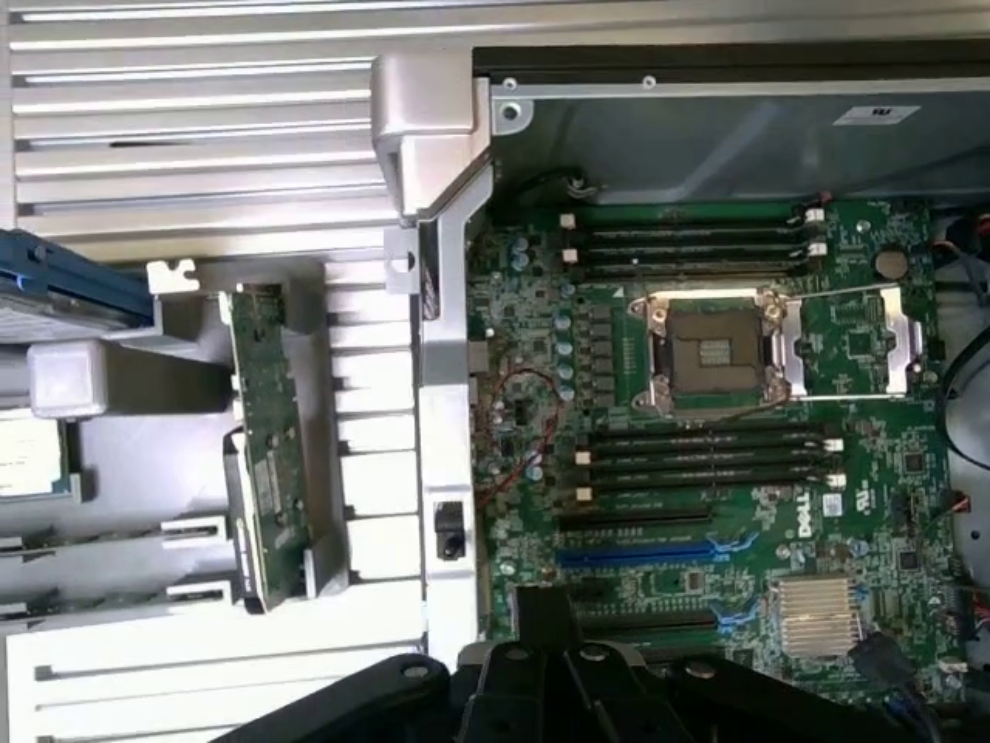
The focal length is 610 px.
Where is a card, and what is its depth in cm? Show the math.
Position in the image: (266, 449)
Edge pixels: (244, 287), (279, 602)
Size in pixels = √((279 − 244)² + (602 − 287)²) = 317 px
Physical size ≈ 15.8 cm
Depth = focal length × physical size ÷ size in pixels = 610 × 15.8 ÷ 317 = 30.4 cm
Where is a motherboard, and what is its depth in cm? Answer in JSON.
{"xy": [867, 358], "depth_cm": 37.0}
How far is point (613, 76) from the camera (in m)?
0.215
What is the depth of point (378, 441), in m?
0.376
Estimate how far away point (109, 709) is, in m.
0.362
